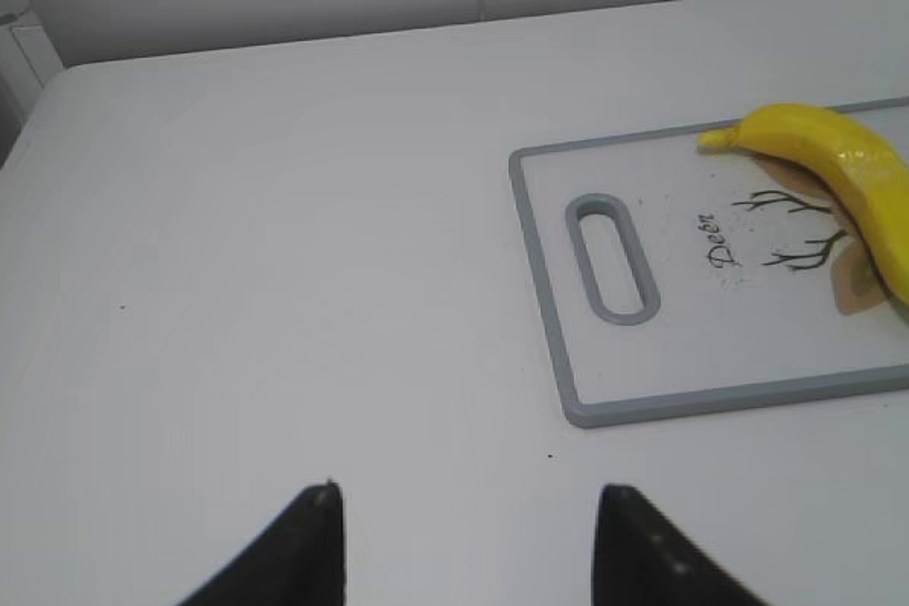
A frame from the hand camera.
Input: How far must I translate sideways so my jaws align with the cutting board located at [573, 367]? (Unit: m) Just the number. Positive means left.
Output: -0.061
Input: how far is the banana located at [862, 174] in front of gripper along the direction its pointing
(Unit: m) Just the number.
Output: 0.343
Input: How much more forward travel do the fingers need to be level with the cutting board located at [573, 367]? (Unit: m) Just the number.
Output: 0.276
Input: Tell me which way, left or right, the TCP should go for the banana located at [862, 174].
Output: right
